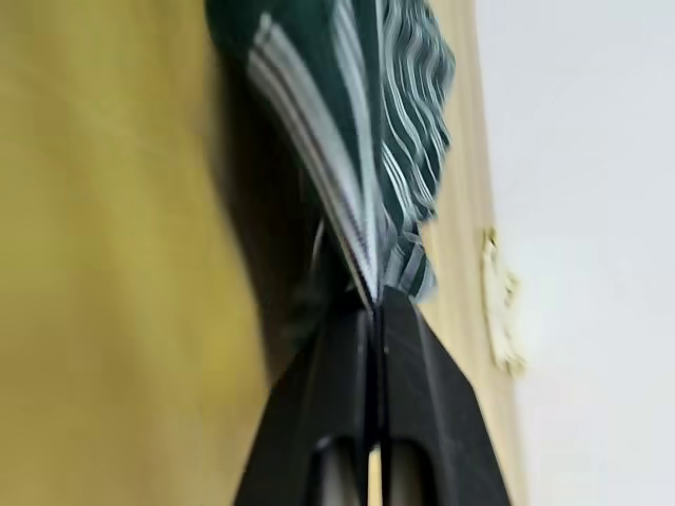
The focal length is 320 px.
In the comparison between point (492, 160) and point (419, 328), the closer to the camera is point (419, 328).
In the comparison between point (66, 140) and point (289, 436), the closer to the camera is point (289, 436).
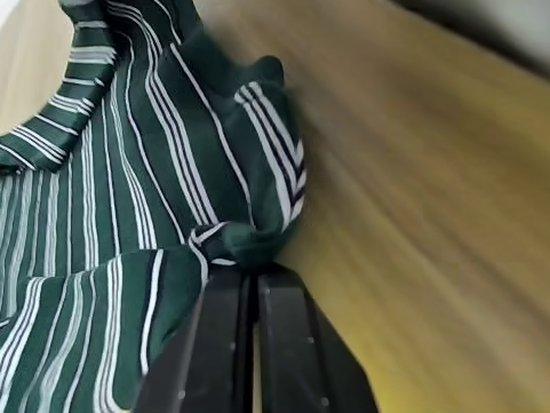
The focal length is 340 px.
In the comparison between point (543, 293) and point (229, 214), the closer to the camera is point (543, 293).
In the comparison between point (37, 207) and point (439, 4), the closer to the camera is point (439, 4).
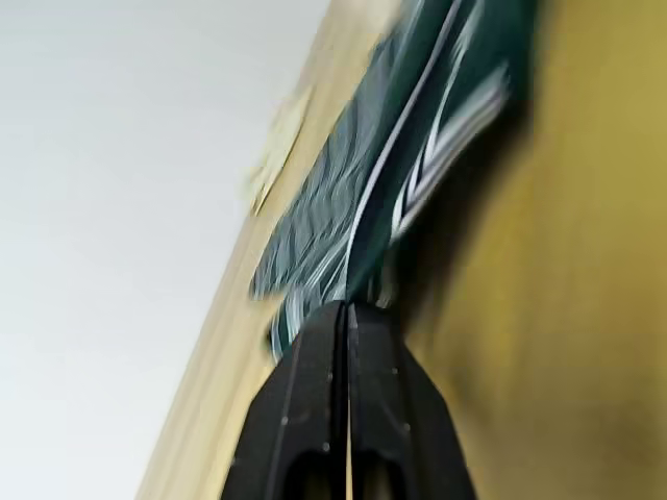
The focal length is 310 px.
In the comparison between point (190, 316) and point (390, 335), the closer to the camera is point (390, 335).
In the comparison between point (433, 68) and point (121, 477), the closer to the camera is point (433, 68).
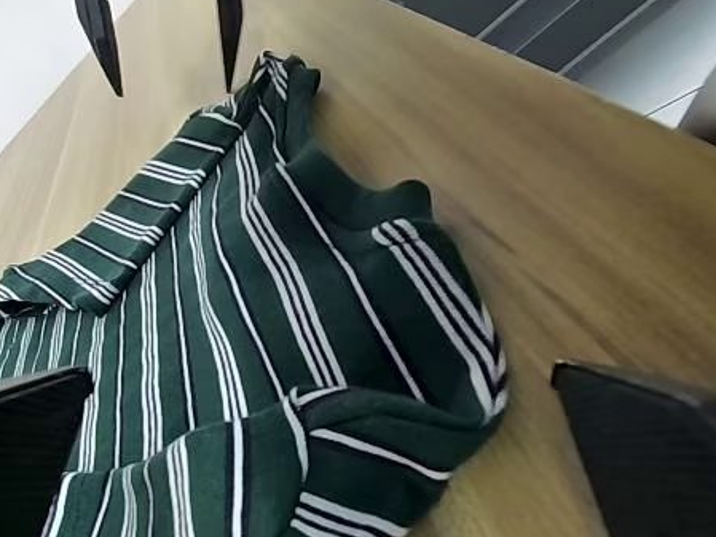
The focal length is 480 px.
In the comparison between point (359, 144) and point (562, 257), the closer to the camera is point (562, 257).
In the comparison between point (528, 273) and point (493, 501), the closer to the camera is point (493, 501).
